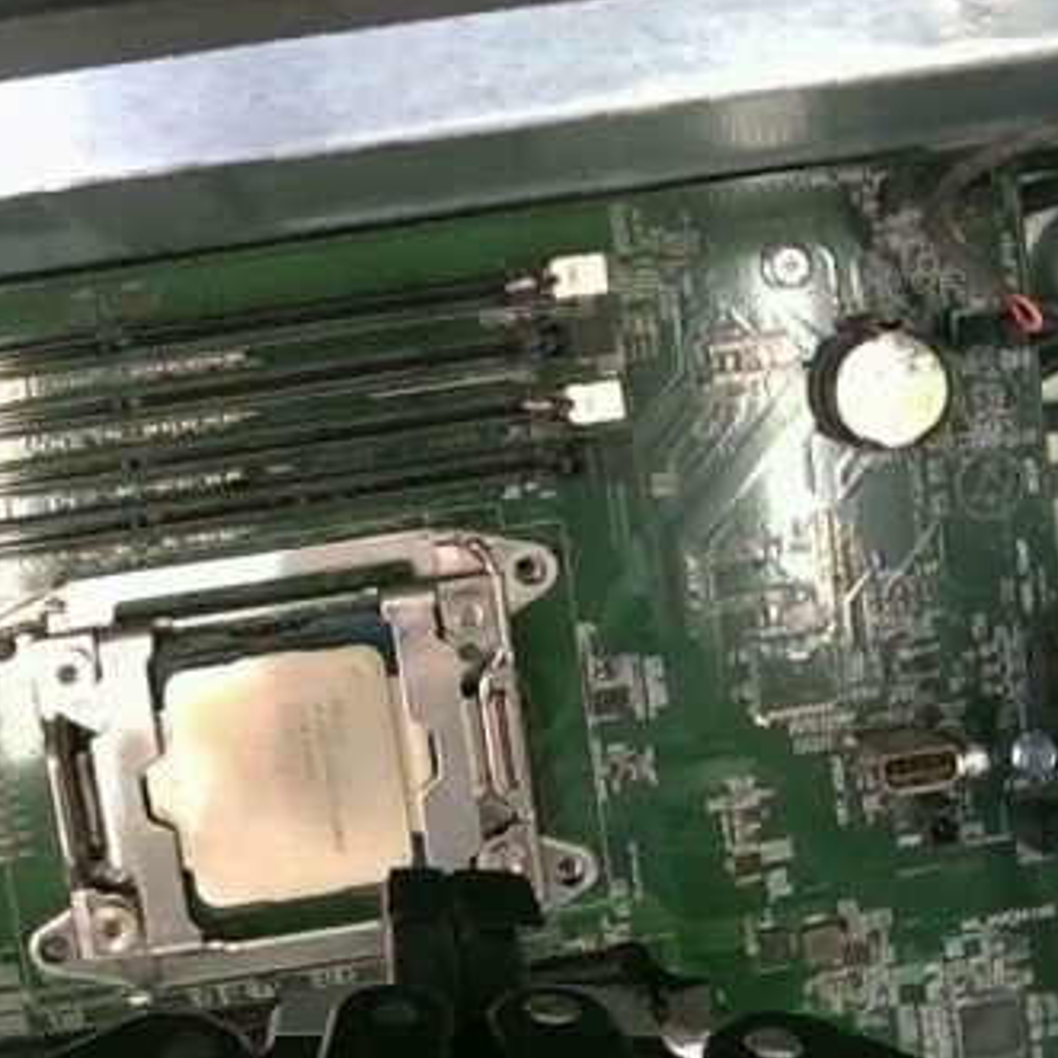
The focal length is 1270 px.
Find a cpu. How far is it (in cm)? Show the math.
Location: (286, 762)
Opposite edges: (147, 803), (404, 752)
Size in the image = sqrt((404 - 147)^2 + (803 - 752)^2) = 262 px
Physical size ≈ 4.6 cm
Depth = focal length * physical size / size in the image = 1270 * 4.6 / 262 = 22.3 cm
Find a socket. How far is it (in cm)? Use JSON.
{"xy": [97, 781], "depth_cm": 22.3}
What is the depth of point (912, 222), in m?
0.226
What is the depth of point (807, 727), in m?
0.232
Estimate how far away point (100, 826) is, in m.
0.224
